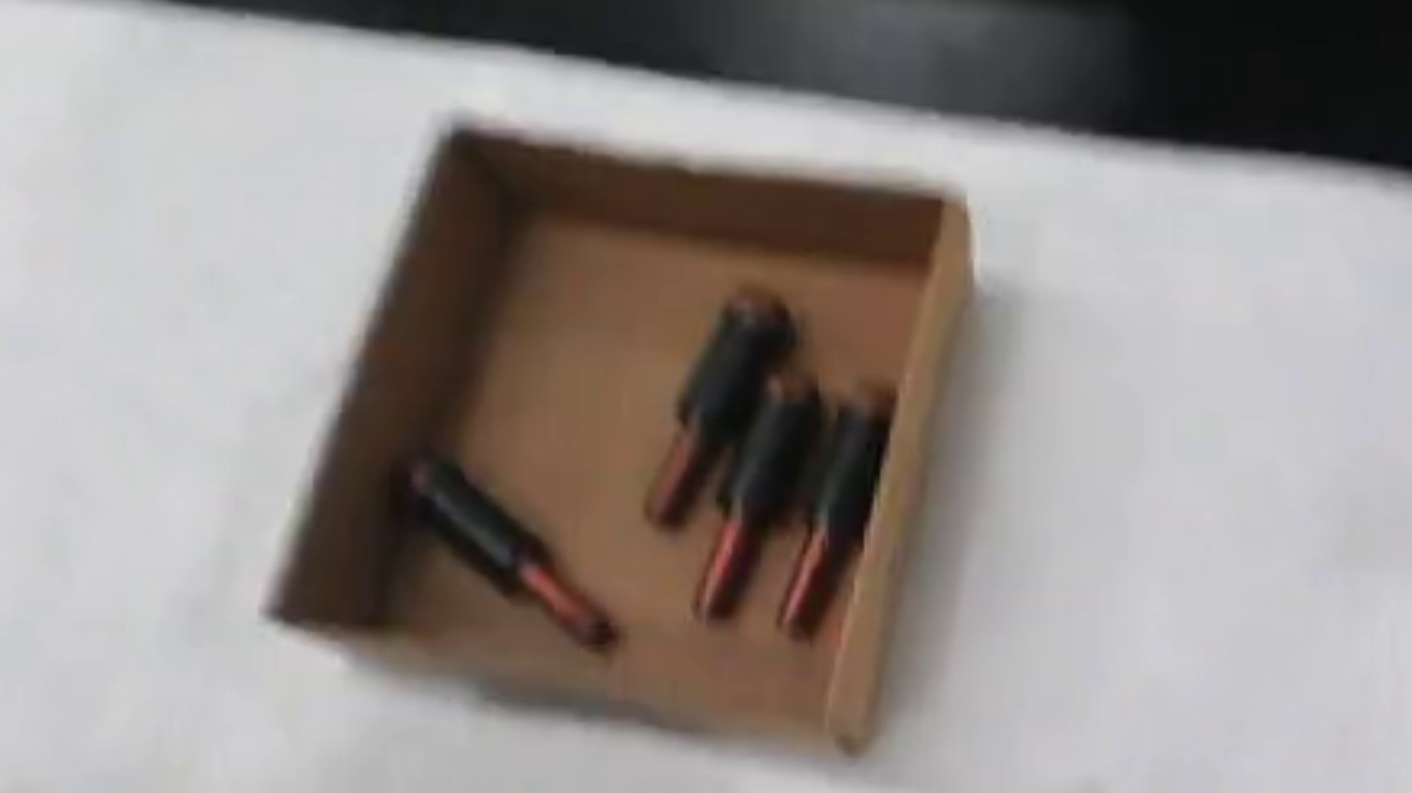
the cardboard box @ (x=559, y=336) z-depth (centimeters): 43.4
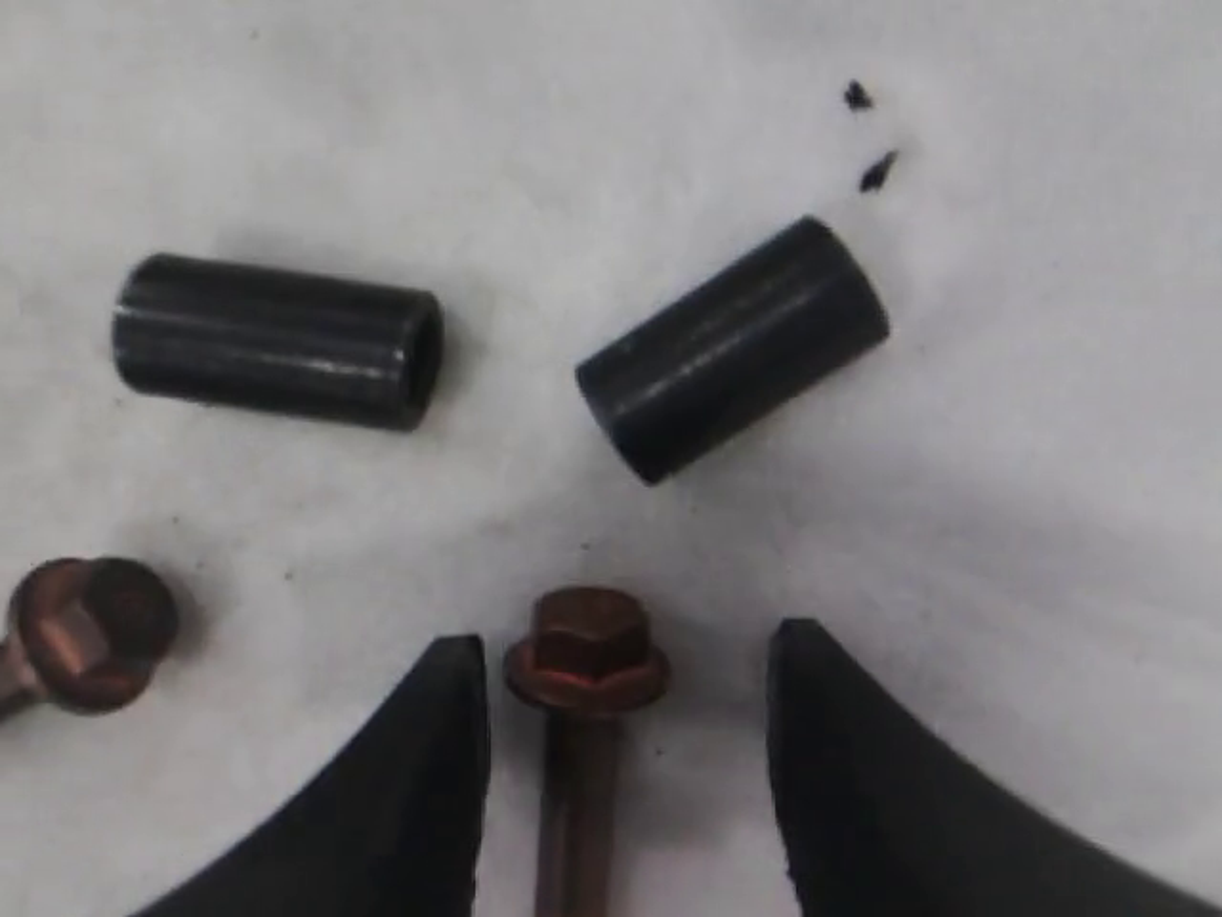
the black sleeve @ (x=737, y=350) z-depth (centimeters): 10.7
